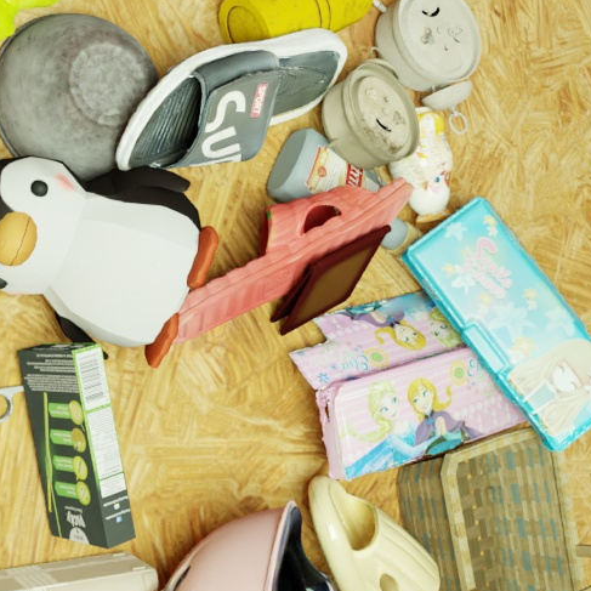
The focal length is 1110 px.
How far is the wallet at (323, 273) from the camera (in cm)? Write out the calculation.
Edges: (387, 225), (281, 334)
True size ≈ 13.3 cm
Size in the image = √((387 − 281)² + (334 − 225)²) = 152 px
Depth = focal length × true size / size in the image = 1110 × 13.3 / 152 = 97.1 cm
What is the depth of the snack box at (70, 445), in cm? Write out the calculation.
Edges: (59, 344), (96, 546)
True size ≈ 15.5 cm
Size in the image = √((96 − 59)² + (546 − 344)²) = 205 px
Depth = focal length × true size / size in the image = 1110 × 15.5 / 205 = 83.9 cm
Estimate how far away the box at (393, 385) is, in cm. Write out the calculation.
Edges: (328, 475), (521, 412)
True size ≈ 18.6 cm
Size in the image = √((521 − 328)² + (475 − 412)²) = 203 px
Depth = focal length × true size / size in the image = 1110 × 18.6 / 203 = 101.7 cm
